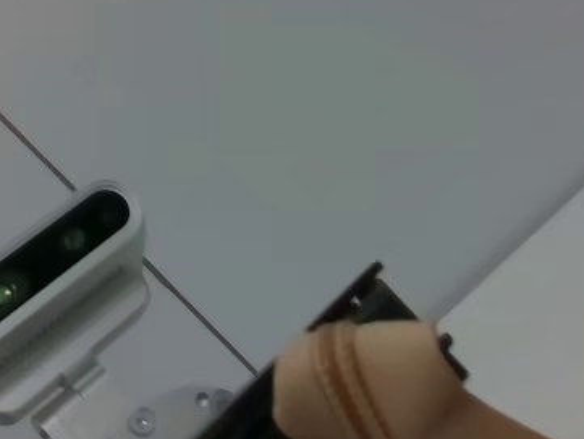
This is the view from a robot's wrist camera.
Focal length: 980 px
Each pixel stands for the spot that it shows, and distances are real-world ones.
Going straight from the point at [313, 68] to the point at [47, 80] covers nineteen centimetres.
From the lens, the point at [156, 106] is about seventy centimetres away.
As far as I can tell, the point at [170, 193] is seventy-one centimetres from the camera.
